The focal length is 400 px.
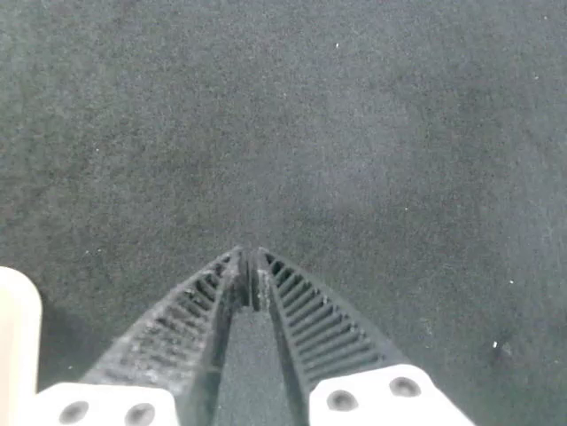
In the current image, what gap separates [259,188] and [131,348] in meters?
0.106

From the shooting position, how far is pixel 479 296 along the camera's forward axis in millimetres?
197

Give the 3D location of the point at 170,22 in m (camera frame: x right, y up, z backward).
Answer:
(-0.059, 0.092, -0.194)

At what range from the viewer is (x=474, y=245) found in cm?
20.0

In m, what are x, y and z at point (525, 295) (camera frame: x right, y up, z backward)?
(0.118, -0.042, -0.203)

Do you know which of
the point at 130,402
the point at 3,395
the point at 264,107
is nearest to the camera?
the point at 130,402

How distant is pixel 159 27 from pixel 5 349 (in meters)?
0.154

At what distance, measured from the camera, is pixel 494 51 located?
0.724ft

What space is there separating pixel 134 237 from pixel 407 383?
13.2 centimetres

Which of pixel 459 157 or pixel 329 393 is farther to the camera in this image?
pixel 459 157

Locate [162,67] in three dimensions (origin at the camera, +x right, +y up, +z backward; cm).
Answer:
(-6.1, 6.9, -18.9)

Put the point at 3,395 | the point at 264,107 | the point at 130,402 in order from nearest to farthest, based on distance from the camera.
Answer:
1. the point at 130,402
2. the point at 3,395
3. the point at 264,107

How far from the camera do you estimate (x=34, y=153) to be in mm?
173

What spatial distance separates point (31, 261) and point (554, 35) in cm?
29.3

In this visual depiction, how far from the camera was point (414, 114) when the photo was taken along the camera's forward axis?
0.206 meters

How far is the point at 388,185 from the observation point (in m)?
0.197

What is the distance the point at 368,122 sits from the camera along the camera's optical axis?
0.201 m

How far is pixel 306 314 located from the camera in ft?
0.339

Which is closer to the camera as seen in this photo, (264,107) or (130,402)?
(130,402)

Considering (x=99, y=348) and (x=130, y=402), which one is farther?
(x=99, y=348)

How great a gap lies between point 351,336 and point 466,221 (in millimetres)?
133

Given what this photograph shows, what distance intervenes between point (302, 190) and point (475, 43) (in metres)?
0.130

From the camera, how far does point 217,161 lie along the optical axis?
184 mm
